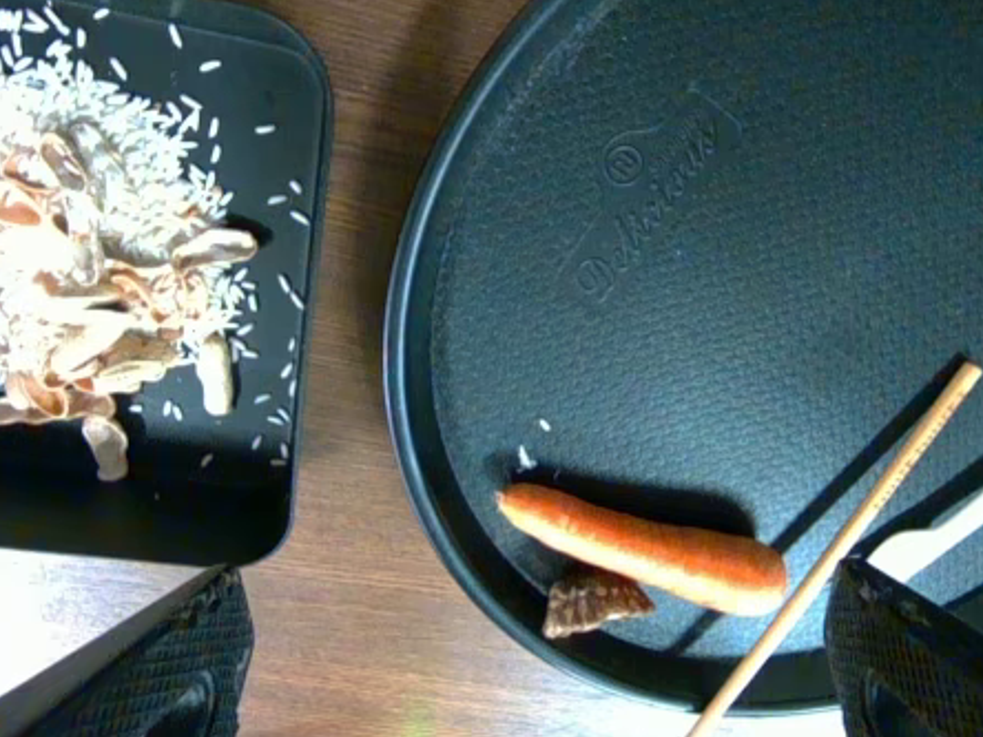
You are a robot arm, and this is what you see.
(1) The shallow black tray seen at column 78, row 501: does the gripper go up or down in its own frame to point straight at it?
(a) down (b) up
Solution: a
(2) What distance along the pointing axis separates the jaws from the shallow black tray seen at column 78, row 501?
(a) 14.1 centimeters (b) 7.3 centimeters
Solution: a
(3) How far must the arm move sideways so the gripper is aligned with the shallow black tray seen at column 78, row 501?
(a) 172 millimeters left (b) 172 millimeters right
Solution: a
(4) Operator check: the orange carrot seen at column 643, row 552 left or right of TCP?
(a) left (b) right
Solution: b
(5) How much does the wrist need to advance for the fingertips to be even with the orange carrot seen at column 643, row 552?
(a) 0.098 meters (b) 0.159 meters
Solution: b
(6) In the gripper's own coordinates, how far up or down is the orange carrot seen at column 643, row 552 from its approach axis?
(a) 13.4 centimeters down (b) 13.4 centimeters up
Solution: a
